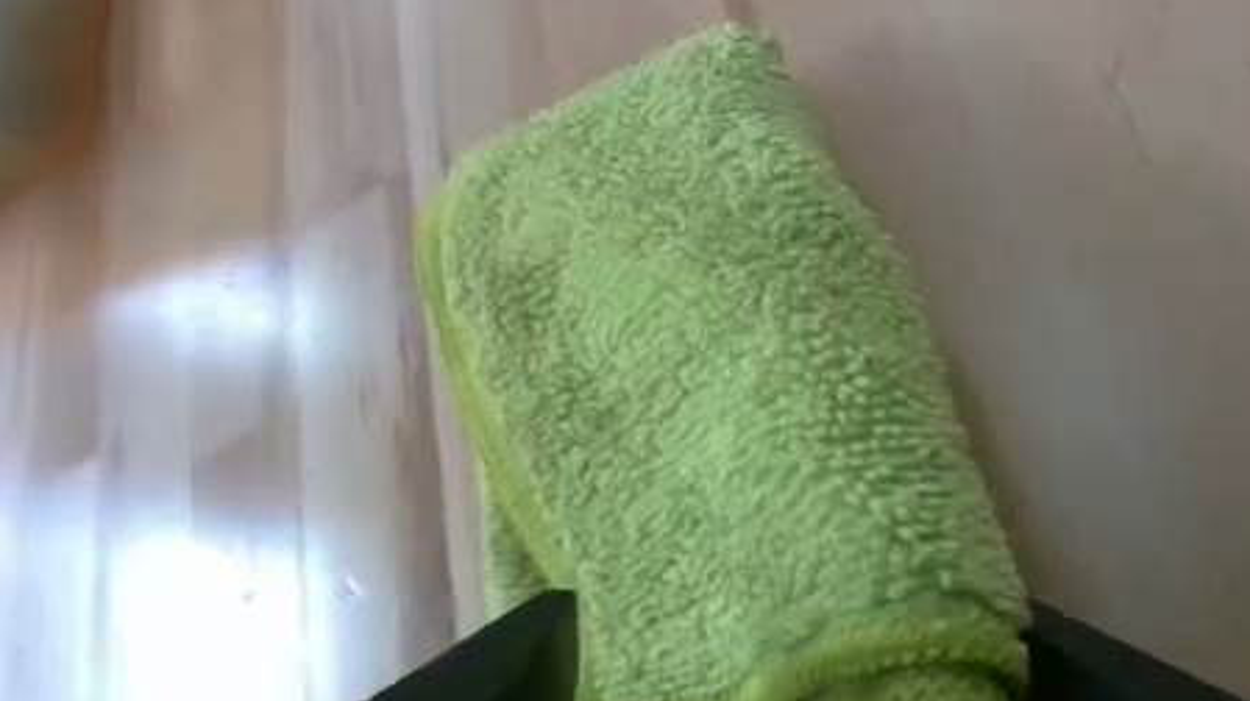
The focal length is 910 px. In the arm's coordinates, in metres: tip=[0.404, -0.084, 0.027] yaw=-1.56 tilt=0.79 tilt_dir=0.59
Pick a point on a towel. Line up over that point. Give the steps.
Towel: pixel (736, 488)
Where the gripper would land: (796, 638)
Gap right in the image ≈ -0.003 m
Gap up in the image ≈ 0.017 m
Image right, in the arm's axes = (cos(yaw), sin(yaw)) = (cos(-1.56), sin(-1.56)) = (0.011, -1.000)
Image up, in the arm's axes = (-sin(yaw), cos(yaw)) = (1.000, 0.011)
Move = gap right × image right + gap up × image up = -0.003 × (0.011, -1.000) + 0.017 × (1.000, 0.011) = (0.017, 0.003) m
Target = tip + move = (0.404, -0.084) + (0.017, 0.003) = (0.421, -0.081) m
Length of the move = √(0.017² + 0.003²) = 0.017 m
Lined up before moving (within 0.02 m)? 0.017 < 0.02, so yes
